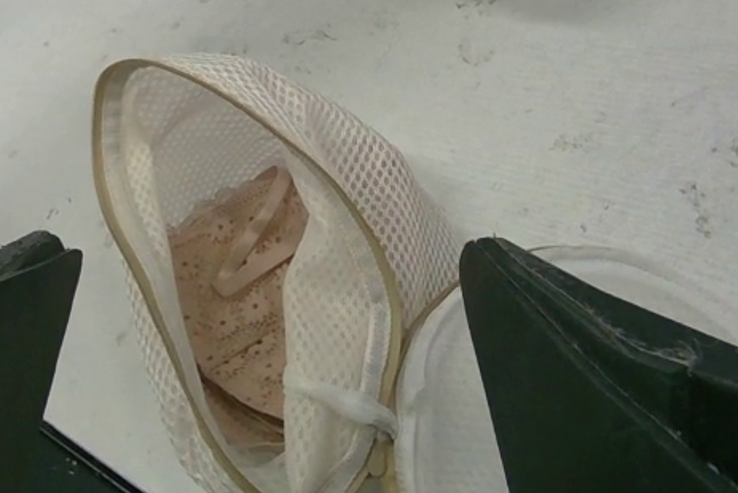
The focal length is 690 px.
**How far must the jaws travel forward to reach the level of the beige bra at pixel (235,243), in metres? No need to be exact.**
Roughly 0.12 m.

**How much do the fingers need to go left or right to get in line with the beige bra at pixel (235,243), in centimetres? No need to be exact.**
For the beige bra at pixel (235,243): 2 cm to the left.

